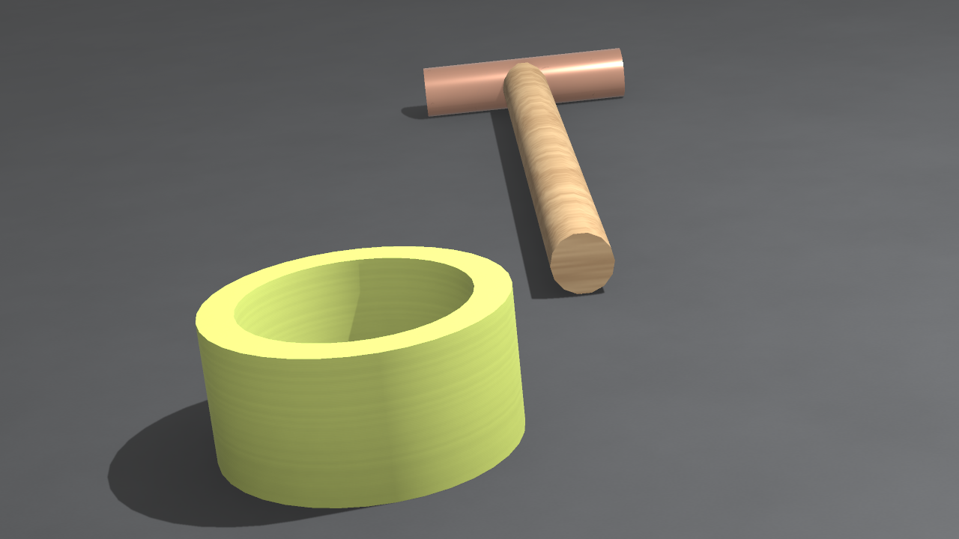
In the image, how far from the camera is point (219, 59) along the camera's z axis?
116.8cm

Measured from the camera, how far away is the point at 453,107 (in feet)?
3.102

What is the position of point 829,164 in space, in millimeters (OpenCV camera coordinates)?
(163, -49, 793)

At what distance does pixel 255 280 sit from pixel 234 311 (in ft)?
0.088

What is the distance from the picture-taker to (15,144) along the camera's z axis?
3.237 feet

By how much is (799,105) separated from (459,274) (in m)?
0.397

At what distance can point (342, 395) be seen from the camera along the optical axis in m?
0.494

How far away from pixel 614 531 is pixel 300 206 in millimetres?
371

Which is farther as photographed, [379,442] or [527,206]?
[527,206]

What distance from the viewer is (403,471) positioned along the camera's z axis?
50.4 centimetres

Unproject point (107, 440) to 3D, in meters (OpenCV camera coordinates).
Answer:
(-0.124, 0.057, 0.570)

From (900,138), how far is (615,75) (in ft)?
0.590

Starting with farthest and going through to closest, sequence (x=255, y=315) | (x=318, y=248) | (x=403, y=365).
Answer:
1. (x=318, y=248)
2. (x=255, y=315)
3. (x=403, y=365)

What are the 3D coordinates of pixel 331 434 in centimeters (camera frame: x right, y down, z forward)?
(-4.3, 4.8, 49.8)

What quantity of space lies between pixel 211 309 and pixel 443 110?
1.394 ft

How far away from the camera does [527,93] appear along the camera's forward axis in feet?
2.867

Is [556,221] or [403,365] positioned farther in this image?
[556,221]

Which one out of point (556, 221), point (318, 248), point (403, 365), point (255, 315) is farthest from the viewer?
point (318, 248)

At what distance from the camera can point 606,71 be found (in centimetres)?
94.1

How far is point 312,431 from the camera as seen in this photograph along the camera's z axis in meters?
0.499

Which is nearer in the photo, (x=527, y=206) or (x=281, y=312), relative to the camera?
(x=281, y=312)

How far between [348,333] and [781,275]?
180 millimetres

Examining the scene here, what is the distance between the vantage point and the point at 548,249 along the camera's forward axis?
26.19 inches
